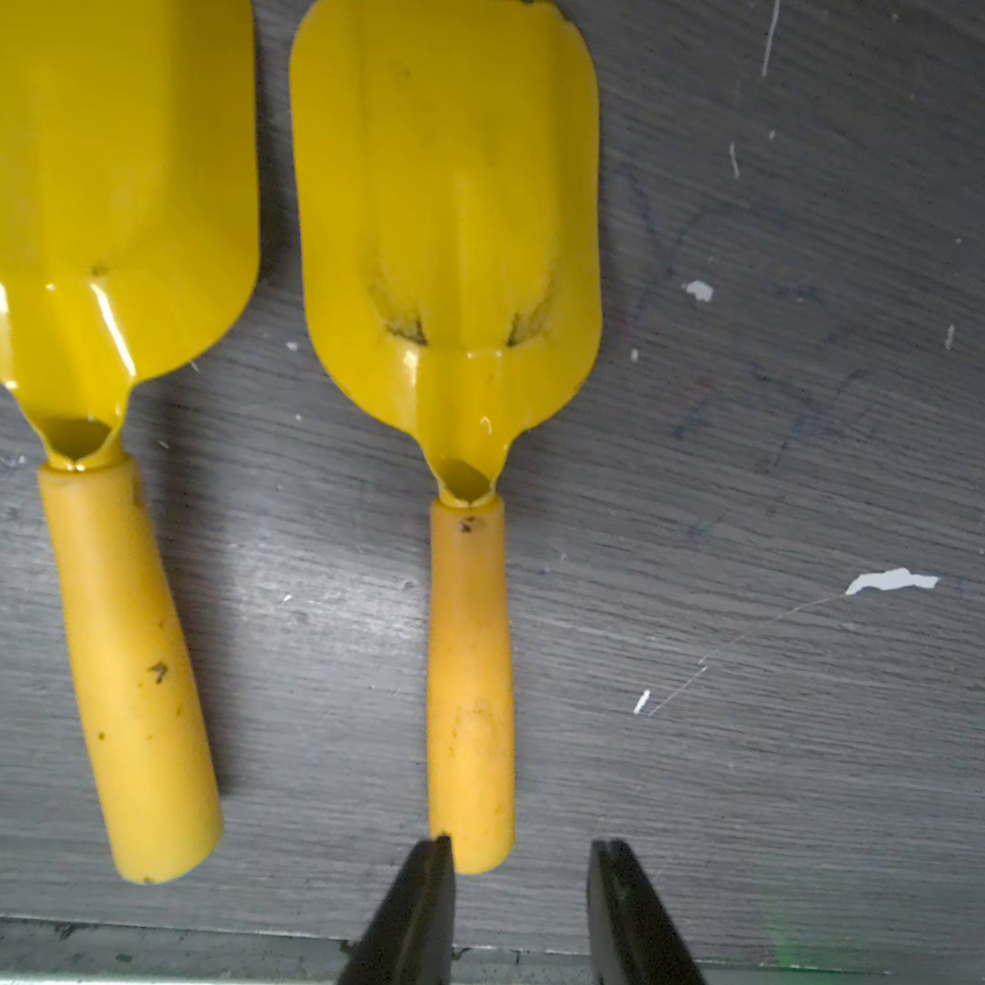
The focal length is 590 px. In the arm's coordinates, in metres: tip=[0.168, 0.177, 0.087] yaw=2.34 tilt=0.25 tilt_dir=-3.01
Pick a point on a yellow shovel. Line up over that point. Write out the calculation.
Yellow shovel: pixel (444, 97)
Where the gripper would land: (512, 694)
Error right in the picture ≈ -0.011 m
Error up in the picture ≈ 0.118 m
Picture right, in the arm's axes = (cos(yaw), sin(yaw)) = (cos(2.34), sin(2.34)) = (-0.696, 0.718)
Picture up, in the arm's axes = (-sin(yaw), cos(yaw)) = (-0.718, -0.696)
Move = error right × picture right + error up × picture up = -0.011 × (-0.696, 0.718) + 0.118 × (-0.718, -0.696) = (-0.077, -0.090) m
Goal = tip + move = (0.168, 0.177) + (-0.077, -0.090) = (0.091, 0.087) m
Length of the move = √((-0.077)² + (-0.090)²) = 0.118 m
Already lined up (within 0.02 m)? 0.118 ≥ 0.02, so no
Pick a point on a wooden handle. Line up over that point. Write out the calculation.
Wooden handle: pixel (139, 705)
Where the gripper would land: (512, 694)
Error right in the picture ≈ -0.081 m
Error up in the picture ≈ 0.006 m
Picture right, in the arm's axes = (cos(yaw), sin(yaw)) = (cos(2.34), sin(2.34)) = (-0.696, 0.718)
Picture up, in the arm's axes = (-sin(yaw), cos(yaw)) = (-0.718, -0.696)
Move = error right × picture right + error up × picture up = -0.081 × (-0.696, 0.718) + 0.006 × (-0.718, -0.696) = (0.052, -0.062) m
Goal = tip + move = (0.168, 0.177) + (0.052, -0.062) = (0.220, 0.115) m
Length of the move = √(0.052² + (-0.062)²) = 0.081 m
Already lined up (within 0.02 m)? 0.081 ≥ 0.02, so no
